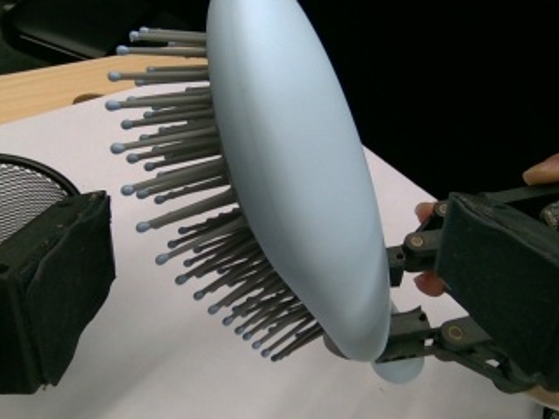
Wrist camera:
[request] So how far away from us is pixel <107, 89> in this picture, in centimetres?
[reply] 43.1 centimetres
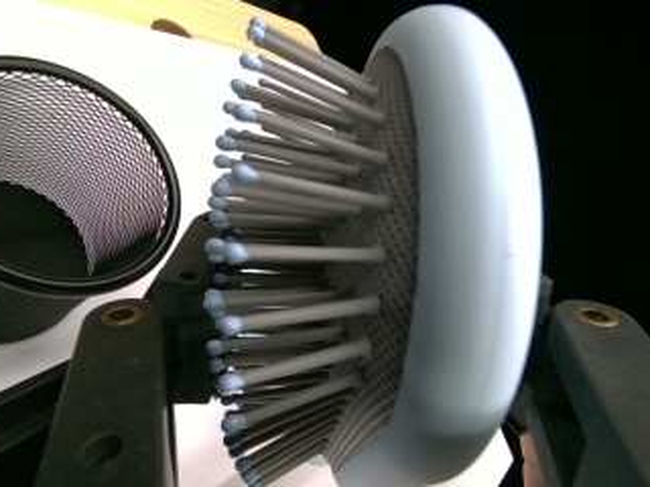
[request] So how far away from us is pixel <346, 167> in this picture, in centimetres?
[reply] 8.4 centimetres
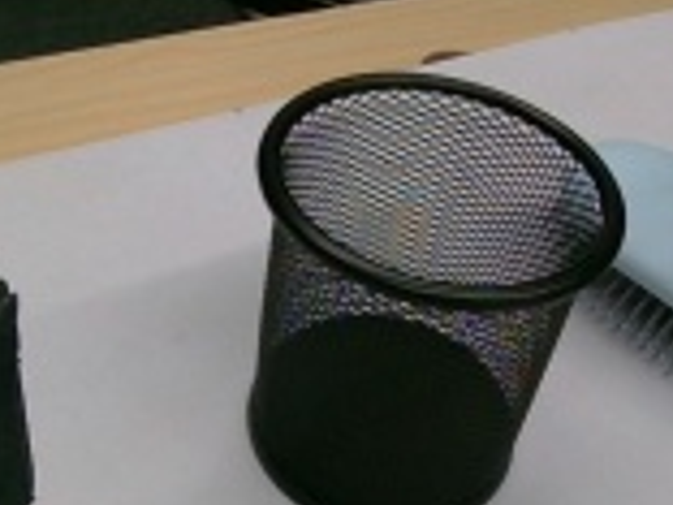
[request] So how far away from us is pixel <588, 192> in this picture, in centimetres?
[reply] 23.8 centimetres
